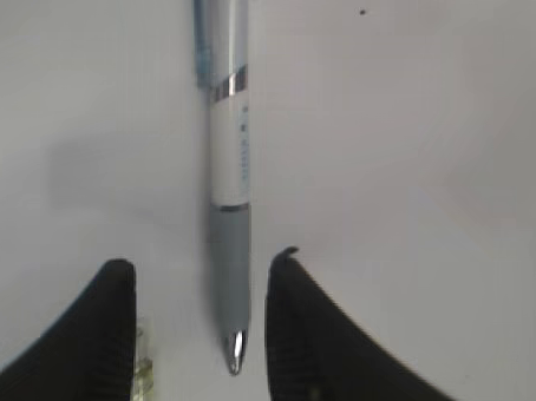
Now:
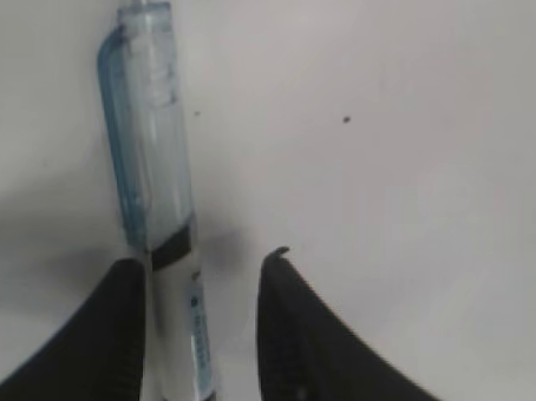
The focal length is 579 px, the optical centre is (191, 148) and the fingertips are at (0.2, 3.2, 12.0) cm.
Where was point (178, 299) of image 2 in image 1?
[231, 124]
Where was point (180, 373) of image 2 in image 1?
[226, 179]
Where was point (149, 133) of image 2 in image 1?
out of view
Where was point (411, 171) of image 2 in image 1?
[409, 55]
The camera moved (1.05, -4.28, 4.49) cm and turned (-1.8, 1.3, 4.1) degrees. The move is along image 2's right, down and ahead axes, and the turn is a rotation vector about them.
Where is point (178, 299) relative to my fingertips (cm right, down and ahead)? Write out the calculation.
Match in image 1: (231, 124)
Lens distortion: small
Corrected for the turn = (231, 124) rotated by (1.8, -1.3, -4.1) degrees = (215, 103)
Shift in y = 103 − 299 = -196 px
Pixels from centre = 103 − 148 = -45 px
Depth = (focal length × move down − pixels from centre × move ahead) ÷ shift = (579 × (-4.28) − (-45) × 4.49) ÷ (-196) = (-2478.12 − (-202.05)) ÷ (-196) = -2276.07 ÷ (-196) = 11.6 cm
Right of the camera = (x − centre x) × depth ÷ focal length = (178 − 191) × 11.6 ÷ 579 = -0.3 cm
Down from the camera = (y − centre y) × depth ÷ focal length = (299 − 148) × 11.6 ÷ 579 = 3.0 cm
From the fingertips = (right, down, depth) − fingertips = (-0.3, 3.0, 11.6) − (0.2, 3.2, 12.0) = (-0.5, -0.2, -0.4) cm
If I closed now, would that point be between the fingertips? yes
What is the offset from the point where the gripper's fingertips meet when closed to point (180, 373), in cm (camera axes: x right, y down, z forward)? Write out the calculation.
Match in image 1: (226, 179)
Lens distortion: small
Corrected for the turn = (226, 179) rotated by (1.8, -1.3, -4.1) degrees = (214, 159)
Shift in y = 159 − 373 = -214 px
Pixels from centre = 159 − 148 = 11 px
Depth = (focal length × move down − pixels from centre × move ahead) ÷ shift = (579 × (-4.28) − 11 × 4.49) ÷ (-214) = (-2478.12 − 49.39) ÷ (-214) = -2527.51 ÷ (-214) = 11.8 cm
Right of the camera = (x − centre x) × depth ÷ focal length = (180 − 191) × 11.8 ÷ 579 = -0.2 cm
Down from the camera = (y − centre y) × depth ÷ focal length = (373 − 148) × 11.8 ÷ 579 = 4.6 cm
From the fingertips = (right, down, depth) − fingertips = (-0.2, 4.6, 11.8) − (0.2, 3.2, 12.0) = (-0.4, 1.4, -0.2) cm
If I closed now, would that point be between the fingertips? maybe
